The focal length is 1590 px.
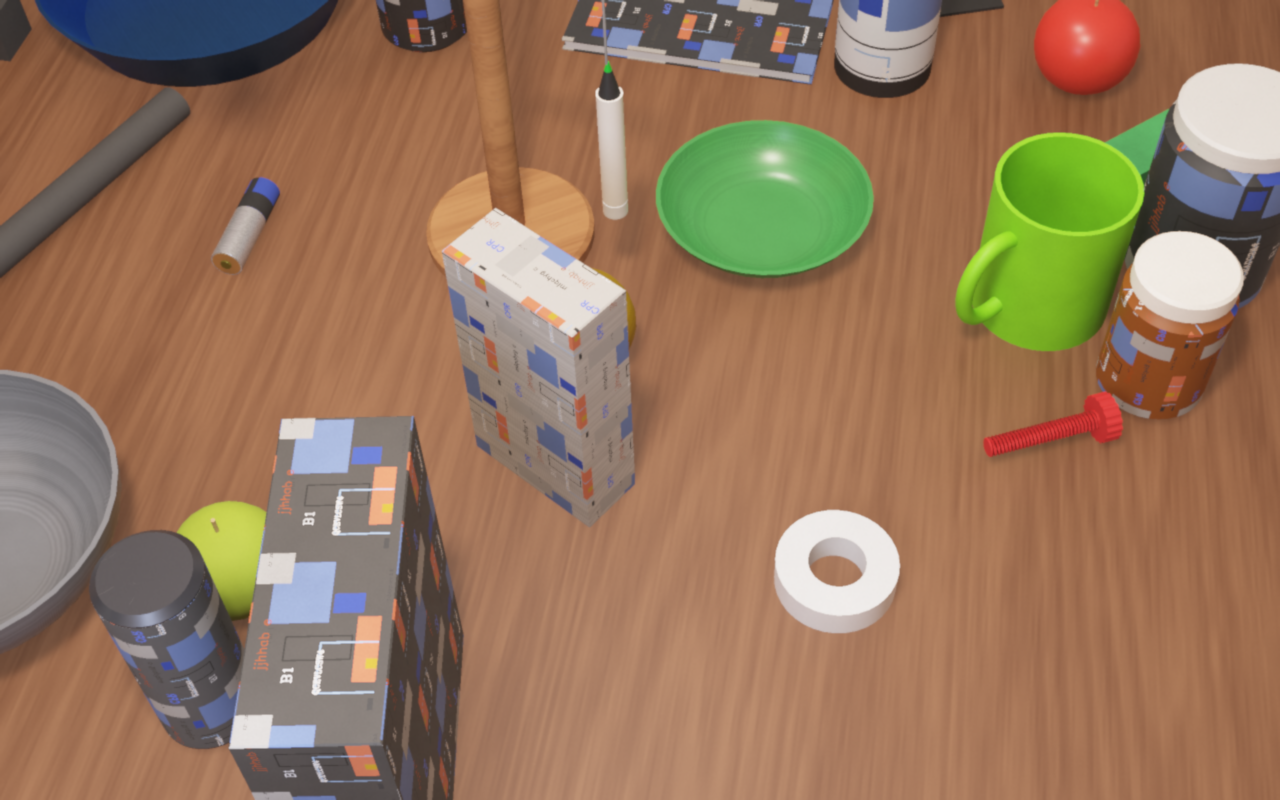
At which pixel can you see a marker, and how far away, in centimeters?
[612,145], 90.8 centimeters

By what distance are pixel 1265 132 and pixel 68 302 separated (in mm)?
735

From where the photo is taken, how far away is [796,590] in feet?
2.810

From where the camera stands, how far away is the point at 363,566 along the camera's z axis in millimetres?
662

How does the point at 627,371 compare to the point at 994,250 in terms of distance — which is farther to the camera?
the point at 994,250

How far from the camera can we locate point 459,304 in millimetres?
837

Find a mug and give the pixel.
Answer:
(1043, 264)

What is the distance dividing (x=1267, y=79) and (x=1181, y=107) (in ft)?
0.190

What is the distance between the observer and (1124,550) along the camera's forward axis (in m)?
0.889

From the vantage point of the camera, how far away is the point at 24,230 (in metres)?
1.033

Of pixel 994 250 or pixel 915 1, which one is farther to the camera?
pixel 915 1

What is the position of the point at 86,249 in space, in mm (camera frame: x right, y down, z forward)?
(-365, -99, 1052)

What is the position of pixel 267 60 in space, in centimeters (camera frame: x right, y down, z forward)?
(-26.7, -24.3, 114.3)

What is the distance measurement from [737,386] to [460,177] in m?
0.259

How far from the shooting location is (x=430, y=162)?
109.4cm

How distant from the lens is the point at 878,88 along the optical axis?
1116mm

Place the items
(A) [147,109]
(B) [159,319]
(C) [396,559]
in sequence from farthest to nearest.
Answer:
(A) [147,109]
(B) [159,319]
(C) [396,559]

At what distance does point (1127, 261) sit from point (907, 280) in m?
0.138

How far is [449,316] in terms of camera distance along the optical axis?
1.008 metres
